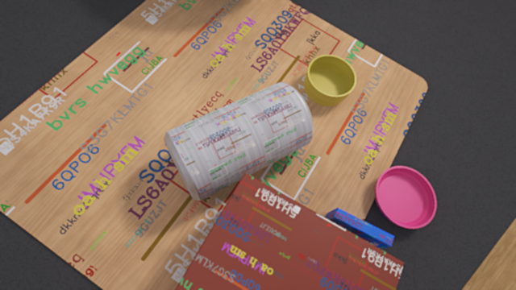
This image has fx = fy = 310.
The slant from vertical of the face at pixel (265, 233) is 90°.
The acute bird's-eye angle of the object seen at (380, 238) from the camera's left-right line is 26°.
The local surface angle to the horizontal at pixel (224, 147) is 20°.
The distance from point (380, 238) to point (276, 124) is 133 millimeters.
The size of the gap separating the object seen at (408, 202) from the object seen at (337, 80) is 87 millimeters.
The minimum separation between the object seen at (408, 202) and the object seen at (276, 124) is 79 millimeters.
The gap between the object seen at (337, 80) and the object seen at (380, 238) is 119 millimeters.
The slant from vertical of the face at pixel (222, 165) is 48°.
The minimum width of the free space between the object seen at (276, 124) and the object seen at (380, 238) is 63 millimeters.
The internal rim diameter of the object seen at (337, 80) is 51 millimeters.
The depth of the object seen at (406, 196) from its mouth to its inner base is 11 millimeters.
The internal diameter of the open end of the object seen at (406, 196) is 58 millimeters.
